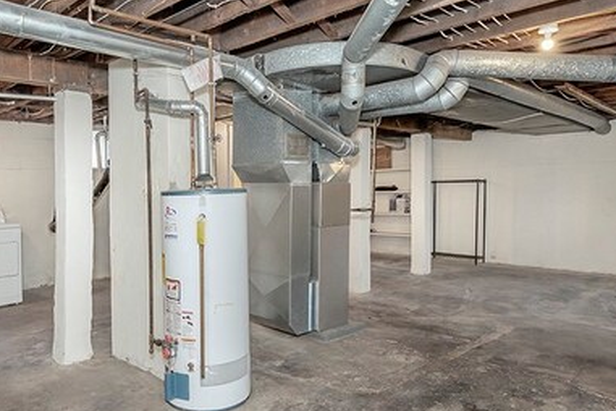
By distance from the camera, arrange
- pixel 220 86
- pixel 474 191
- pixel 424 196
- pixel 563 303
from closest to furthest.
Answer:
pixel 220 86
pixel 563 303
pixel 424 196
pixel 474 191

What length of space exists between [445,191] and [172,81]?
22.7ft

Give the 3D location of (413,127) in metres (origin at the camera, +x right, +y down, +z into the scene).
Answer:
(1.47, -1.13, 7.18)

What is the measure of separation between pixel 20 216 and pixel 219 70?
4.65 m

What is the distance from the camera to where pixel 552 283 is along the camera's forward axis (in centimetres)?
692

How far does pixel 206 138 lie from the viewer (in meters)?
3.11

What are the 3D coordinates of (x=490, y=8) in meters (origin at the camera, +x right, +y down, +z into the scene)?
(1.09, -1.20, 3.09)

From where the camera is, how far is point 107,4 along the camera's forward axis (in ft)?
9.14

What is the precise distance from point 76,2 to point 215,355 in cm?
214

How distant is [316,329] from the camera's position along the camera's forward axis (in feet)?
14.6

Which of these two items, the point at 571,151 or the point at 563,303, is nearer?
the point at 563,303

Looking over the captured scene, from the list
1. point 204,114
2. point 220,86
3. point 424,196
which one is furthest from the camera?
point 424,196

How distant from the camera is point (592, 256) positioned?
7.88m

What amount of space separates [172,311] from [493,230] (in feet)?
23.5

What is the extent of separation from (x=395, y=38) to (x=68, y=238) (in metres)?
2.84

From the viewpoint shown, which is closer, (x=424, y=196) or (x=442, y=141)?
(x=424, y=196)

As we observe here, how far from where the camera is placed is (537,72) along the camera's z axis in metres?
3.65

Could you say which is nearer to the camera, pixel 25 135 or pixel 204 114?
pixel 204 114

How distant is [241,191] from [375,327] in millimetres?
2375

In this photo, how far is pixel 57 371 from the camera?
3323mm

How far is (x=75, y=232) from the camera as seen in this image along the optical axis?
11.5 ft

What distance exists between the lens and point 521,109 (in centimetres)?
545

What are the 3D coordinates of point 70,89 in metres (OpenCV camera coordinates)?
(-1.84, -0.89, 3.52)
